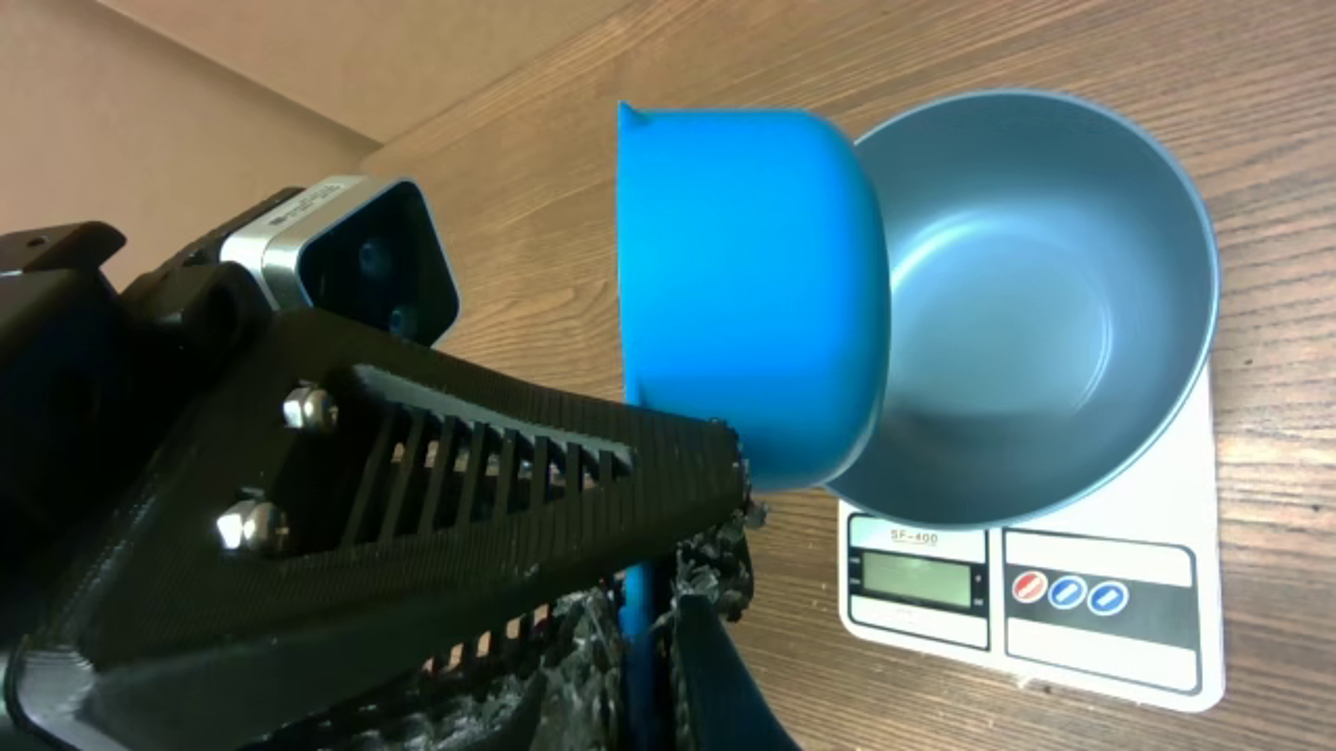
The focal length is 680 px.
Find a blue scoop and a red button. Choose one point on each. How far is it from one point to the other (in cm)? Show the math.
Blue scoop: at (754, 278), depth ≈ 11.1 cm
Red button: at (1032, 583), depth ≈ 29.0 cm
Offset across the image ≈ 17.9 cm
Depth offset = 29.0 - 11.1 = 17.9 cm
Straight-line distance = √(offset across the image² + depth offset²) = √(17.9² + 17.9²) = 25.3 cm
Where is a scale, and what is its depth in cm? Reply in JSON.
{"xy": [1069, 597], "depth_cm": 28.0}
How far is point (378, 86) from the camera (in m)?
0.738
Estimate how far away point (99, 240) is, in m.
0.097
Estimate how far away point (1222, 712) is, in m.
0.257
